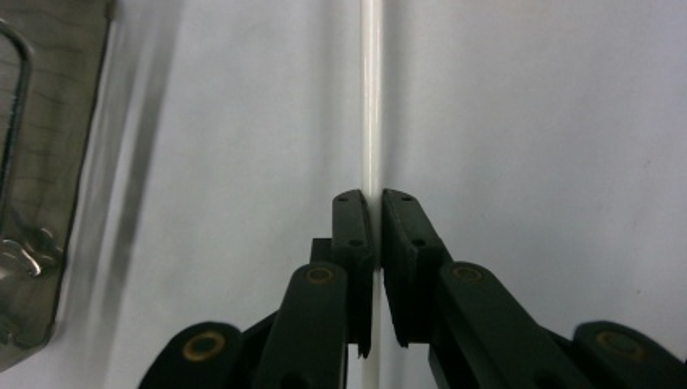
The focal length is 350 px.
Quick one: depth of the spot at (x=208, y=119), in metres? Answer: Somewhere near 0.135 metres.
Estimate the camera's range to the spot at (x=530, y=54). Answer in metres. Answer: I'd say 0.126 metres.
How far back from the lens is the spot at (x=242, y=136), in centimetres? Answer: The spot at (x=242, y=136) sits about 13.5 centimetres away.
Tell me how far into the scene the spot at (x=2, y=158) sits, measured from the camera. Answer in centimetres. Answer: Around 10.3 centimetres.
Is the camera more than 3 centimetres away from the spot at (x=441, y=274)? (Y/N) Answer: Y
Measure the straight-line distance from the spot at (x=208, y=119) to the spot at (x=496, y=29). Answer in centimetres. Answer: I'd say 11.2 centimetres.
